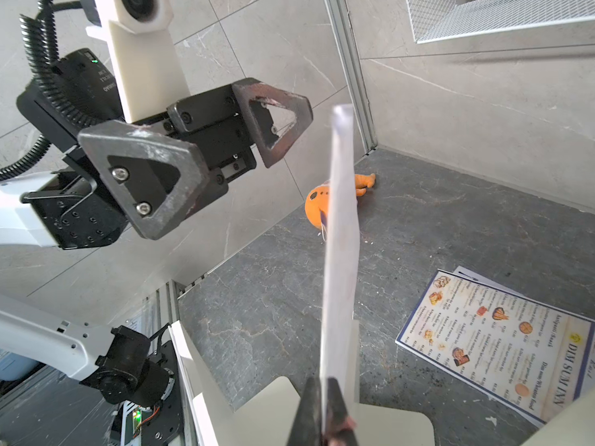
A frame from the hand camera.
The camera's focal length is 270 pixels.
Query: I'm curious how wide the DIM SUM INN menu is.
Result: 141 mm
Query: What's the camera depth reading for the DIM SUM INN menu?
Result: 356 mm
